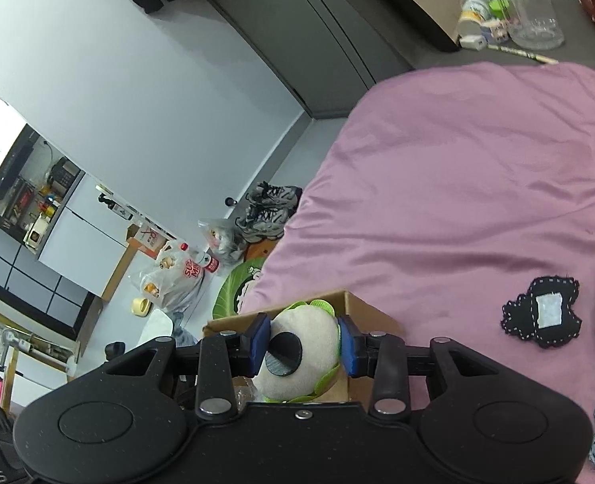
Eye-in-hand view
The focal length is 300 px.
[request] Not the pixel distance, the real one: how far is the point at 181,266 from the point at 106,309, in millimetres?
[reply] Approximately 1388 mm
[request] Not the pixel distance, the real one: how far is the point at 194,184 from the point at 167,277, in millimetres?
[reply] Approximately 423 mm
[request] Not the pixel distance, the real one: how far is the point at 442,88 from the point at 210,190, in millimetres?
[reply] Approximately 1108 mm
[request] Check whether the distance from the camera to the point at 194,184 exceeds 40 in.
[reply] Yes
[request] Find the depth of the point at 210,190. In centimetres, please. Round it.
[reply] Approximately 128 cm
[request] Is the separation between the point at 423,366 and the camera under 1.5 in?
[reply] No
